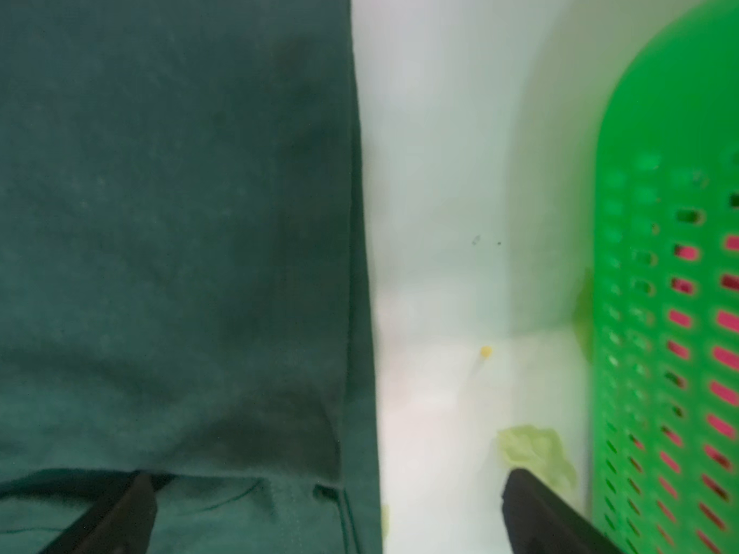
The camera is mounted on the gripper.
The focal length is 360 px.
Q1. the camera and the bright green perforated basket at pixel [715, 162] more than 17 cm apart? Return a boolean.
A1. false

Q2. the camera and the point at [634, 177] more than 23 cm apart? Return a boolean.
A2. false

Q3. the camera and the point at [511, 311] more than 6 cm apart? Return a boolean.
A3. true

Q4. the camera and the point at [73, 545] more than 14 cm apart? Return a boolean.
A4. false

Q5. the camera and the point at [264, 353] more than 5.8 cm apart? Return a boolean.
A5. true

